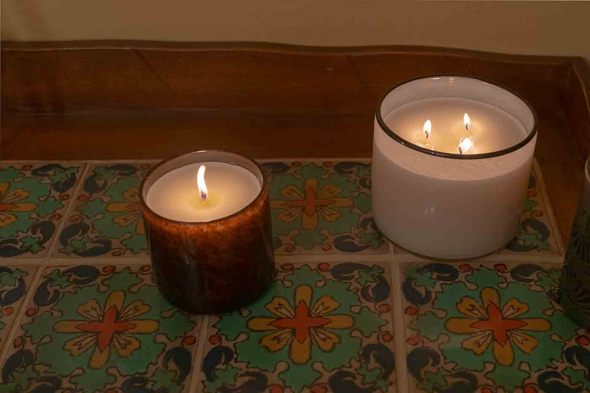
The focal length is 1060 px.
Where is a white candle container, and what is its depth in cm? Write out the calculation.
Location: (451, 180)
Opposite edges: (428, 256), (476, 79)
Apparent span = √((476 - 428)² + (256 - 79)²) = 183 px
Actual span ≈ 14.9 cm
Distance from the camera = focal length × actual span / apparent span = 1060 × 14.9 / 183 = 86.3 cm
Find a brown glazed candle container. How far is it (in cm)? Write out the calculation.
Location: (210, 246)
Opposite edges: (197, 151), (220, 312)
Apparent span = √((220 - 197)² + (312 - 151)²) = 163 px
Actual span ≈ 12.6 cm
Distance from the camera = focal length × actual span / apparent span = 1060 × 12.6 / 163 = 81.9 cm
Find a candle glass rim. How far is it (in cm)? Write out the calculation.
Location: (455, 155)
Opposite edges: (375, 116), (535, 129)
Apparent span = √((535 - 375)² + (129 - 116)²) = 161 px
Actual span ≈ 12.6 cm
Distance from the camera = focal length × actual span / apparent span = 1060 × 12.6 / 161 = 83.0 cm
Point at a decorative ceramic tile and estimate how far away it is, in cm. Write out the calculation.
Location: (532, 226)
Opposite edges: (395, 253), (551, 214)
Apparent span = √((551 - 395)² + (253 - 214)²) = 161 px
Actual span ≈ 14.1 cm
Distance from the camera = focal length × actual span / apparent span = 1060 × 14.1 / 161 = 92.8 cm
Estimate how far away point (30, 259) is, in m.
0.917
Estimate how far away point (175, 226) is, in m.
0.799
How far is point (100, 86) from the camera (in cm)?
108.1
